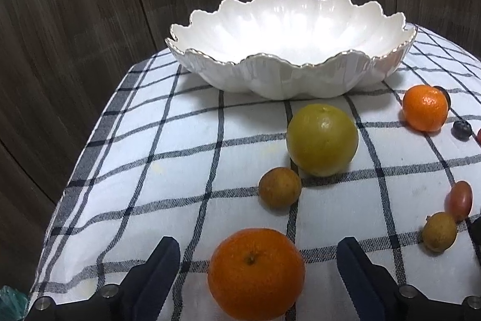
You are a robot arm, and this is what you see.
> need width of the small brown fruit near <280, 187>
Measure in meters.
0.025 meters
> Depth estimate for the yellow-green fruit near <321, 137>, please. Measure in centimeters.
I'd say 14.4 centimeters.
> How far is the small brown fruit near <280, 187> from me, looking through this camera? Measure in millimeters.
The small brown fruit near <280, 187> sits about 145 millimeters away.
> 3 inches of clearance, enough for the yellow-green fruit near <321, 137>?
Yes
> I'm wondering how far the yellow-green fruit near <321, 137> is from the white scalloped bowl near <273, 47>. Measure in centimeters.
~24.4 centimeters
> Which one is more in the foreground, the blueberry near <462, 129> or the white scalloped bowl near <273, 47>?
It's the blueberry.
